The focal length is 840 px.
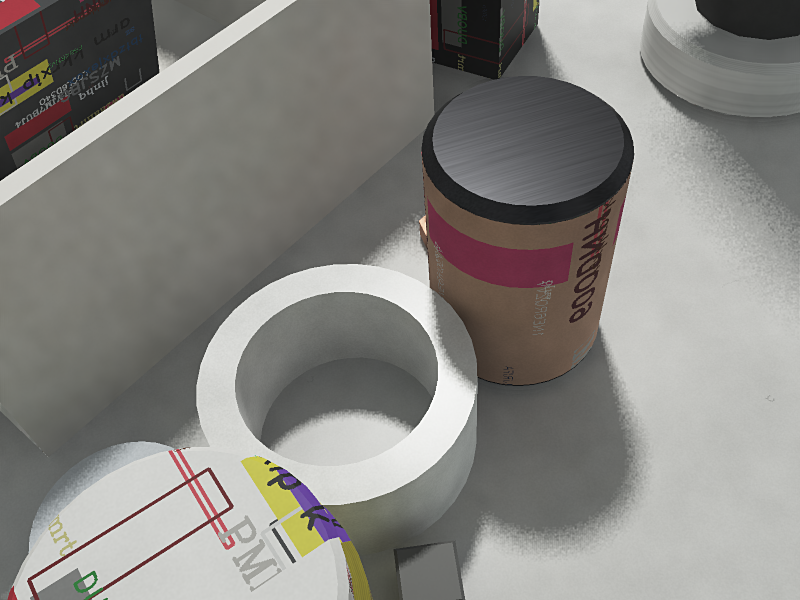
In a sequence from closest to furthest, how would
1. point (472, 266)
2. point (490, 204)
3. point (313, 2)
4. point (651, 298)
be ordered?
1. point (490, 204)
2. point (472, 266)
3. point (313, 2)
4. point (651, 298)

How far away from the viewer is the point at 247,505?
17.8 centimetres

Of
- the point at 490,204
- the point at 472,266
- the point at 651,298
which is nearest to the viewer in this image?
the point at 490,204

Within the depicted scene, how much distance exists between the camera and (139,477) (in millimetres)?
183

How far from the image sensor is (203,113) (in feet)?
1.066

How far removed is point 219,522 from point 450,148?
6.38 inches

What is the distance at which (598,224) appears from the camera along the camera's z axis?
0.934ft

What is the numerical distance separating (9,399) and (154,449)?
57 millimetres

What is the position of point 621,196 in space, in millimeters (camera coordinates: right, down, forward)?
(76, -35, 287)

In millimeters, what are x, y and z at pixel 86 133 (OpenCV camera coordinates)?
(-110, -58, 293)

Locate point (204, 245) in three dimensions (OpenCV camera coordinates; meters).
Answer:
(-0.085, -0.024, 0.364)

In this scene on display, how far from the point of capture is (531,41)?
502 millimetres

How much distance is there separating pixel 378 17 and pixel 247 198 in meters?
0.102

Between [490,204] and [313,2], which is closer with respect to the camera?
[490,204]

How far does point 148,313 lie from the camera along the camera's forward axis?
1.173 ft

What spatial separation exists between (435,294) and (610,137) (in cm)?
9.0

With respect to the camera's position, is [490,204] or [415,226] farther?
[415,226]

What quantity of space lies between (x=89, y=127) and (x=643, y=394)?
0.791 feet

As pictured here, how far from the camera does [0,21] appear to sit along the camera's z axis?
38.1cm

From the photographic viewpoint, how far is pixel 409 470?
11.28 inches

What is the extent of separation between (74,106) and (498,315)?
27.7 cm

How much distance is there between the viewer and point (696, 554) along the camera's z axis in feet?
1.020

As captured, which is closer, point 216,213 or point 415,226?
point 216,213
